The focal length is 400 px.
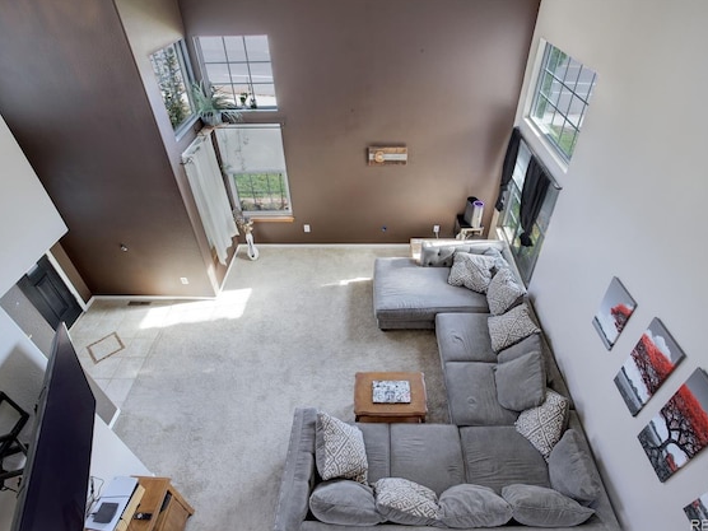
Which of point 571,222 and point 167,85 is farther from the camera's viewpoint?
point 167,85

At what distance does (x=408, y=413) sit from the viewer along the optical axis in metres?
3.47

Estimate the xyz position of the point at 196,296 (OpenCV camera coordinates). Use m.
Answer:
(-2.05, 0.40, 5.28)

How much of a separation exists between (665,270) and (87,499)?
3.67 m

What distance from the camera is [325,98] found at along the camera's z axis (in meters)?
4.75

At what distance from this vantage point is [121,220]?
4.55m

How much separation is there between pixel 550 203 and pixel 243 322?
373 centimetres

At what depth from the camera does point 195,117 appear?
190 inches

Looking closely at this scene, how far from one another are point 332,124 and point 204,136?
5.07 feet

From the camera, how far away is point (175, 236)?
15.3ft

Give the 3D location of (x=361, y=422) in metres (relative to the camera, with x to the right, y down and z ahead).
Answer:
(0.07, 1.42, 3.62)

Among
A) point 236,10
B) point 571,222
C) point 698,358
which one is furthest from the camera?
point 236,10

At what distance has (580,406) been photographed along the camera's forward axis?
319 centimetres

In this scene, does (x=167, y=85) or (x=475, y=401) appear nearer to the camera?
(x=475, y=401)

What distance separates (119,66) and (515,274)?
4625mm

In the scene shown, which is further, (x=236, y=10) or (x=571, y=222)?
(x=236, y=10)

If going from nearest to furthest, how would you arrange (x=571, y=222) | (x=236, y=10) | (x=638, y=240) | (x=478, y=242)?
1. (x=638, y=240)
2. (x=571, y=222)
3. (x=236, y=10)
4. (x=478, y=242)

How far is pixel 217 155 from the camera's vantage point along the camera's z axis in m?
5.34

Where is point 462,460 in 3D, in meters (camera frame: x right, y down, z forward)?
(0.86, 1.54, 3.13)

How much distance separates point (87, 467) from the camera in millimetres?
2377

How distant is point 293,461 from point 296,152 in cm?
370

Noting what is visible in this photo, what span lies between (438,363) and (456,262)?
1.21 m

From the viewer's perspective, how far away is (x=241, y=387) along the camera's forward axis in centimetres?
421
